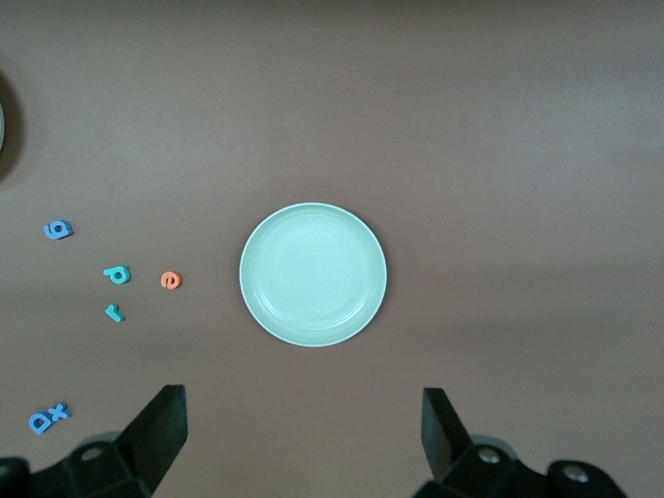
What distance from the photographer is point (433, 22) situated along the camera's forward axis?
1.692 feet

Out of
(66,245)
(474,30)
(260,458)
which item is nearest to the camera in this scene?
(474,30)

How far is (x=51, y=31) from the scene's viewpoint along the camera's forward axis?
534mm

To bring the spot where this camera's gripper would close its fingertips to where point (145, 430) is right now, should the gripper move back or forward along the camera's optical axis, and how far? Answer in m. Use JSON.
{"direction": "back", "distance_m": 0.047}

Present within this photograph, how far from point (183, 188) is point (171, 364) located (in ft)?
0.86

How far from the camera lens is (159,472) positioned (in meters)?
0.12

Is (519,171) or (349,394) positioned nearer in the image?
(519,171)

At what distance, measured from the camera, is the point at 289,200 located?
55.4 cm

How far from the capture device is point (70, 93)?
543 millimetres

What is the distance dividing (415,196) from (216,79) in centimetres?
31.1

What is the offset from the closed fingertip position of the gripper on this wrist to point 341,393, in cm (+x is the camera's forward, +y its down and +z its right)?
(42.7, 15.1, 2.1)

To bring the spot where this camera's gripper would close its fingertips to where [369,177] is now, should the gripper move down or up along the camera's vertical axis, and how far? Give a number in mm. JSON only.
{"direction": "up", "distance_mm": 158}

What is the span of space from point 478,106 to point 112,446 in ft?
1.79

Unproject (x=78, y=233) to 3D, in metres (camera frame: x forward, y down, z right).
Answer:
(0.570, -0.024, -0.367)

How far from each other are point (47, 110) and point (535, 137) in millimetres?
665

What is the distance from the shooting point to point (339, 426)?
1.961 feet

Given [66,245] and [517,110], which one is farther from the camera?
[66,245]

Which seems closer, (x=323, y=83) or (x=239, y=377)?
(x=323, y=83)

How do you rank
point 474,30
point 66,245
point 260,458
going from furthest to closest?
point 260,458 → point 66,245 → point 474,30

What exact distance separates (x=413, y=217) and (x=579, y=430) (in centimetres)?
40.0

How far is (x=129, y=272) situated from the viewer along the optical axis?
57.5cm

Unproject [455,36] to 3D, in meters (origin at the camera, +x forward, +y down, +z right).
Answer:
(0.517, -0.278, 0.158)

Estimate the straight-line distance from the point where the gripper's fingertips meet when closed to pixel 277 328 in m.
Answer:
0.41

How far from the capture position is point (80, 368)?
1.971ft

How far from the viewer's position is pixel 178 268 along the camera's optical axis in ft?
1.88

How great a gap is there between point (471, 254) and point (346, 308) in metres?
0.19

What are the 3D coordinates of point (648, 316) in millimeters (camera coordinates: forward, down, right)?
(559, 93, 442)
